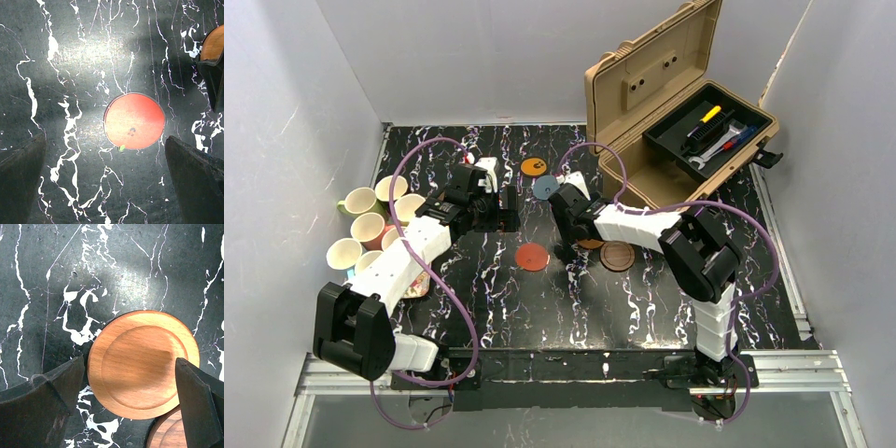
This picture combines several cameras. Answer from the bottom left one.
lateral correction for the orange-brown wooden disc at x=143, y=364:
Right.
